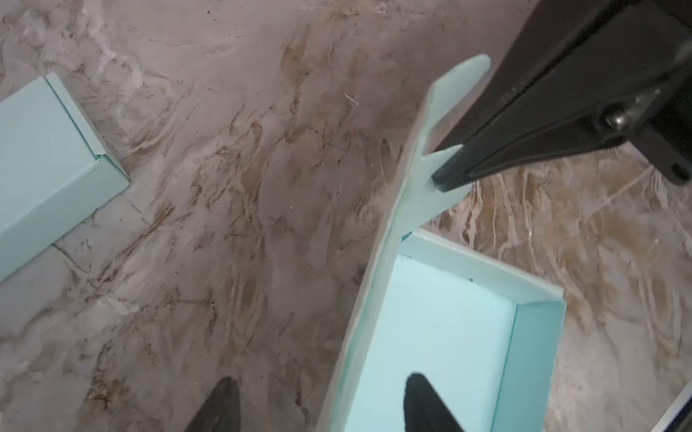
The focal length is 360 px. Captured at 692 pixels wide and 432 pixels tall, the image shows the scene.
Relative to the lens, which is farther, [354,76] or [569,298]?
[354,76]

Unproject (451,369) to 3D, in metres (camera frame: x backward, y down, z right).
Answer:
(-0.254, 0.094, 0.068)

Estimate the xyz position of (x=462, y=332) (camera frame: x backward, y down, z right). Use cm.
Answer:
(-26.1, 7.3, 7.8)

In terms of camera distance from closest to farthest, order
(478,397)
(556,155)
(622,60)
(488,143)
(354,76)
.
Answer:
(622,60) → (488,143) → (556,155) → (478,397) → (354,76)

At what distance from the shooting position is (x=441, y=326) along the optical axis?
26.0 cm

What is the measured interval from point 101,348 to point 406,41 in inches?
14.07

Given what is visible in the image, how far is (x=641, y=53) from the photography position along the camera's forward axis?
10.9 centimetres

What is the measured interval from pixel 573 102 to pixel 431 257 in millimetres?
160

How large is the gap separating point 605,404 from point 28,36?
1.940ft

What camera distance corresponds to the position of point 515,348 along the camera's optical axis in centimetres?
26.0

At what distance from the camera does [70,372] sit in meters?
0.26

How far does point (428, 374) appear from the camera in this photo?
0.827 feet

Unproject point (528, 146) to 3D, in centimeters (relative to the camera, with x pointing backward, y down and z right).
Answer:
(-15.2, -2.7, 7.3)

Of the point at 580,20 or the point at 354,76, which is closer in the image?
the point at 580,20

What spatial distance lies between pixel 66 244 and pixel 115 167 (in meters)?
0.07

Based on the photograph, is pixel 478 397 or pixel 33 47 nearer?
pixel 478 397

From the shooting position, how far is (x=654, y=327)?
27.8 cm

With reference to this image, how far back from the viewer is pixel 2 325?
0.882 ft

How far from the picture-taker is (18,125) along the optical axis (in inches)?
10.67

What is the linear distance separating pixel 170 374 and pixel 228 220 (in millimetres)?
112

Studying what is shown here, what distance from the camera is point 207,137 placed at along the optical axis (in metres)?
0.32

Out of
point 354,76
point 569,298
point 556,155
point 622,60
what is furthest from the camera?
point 354,76

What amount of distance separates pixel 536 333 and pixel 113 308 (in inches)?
11.92
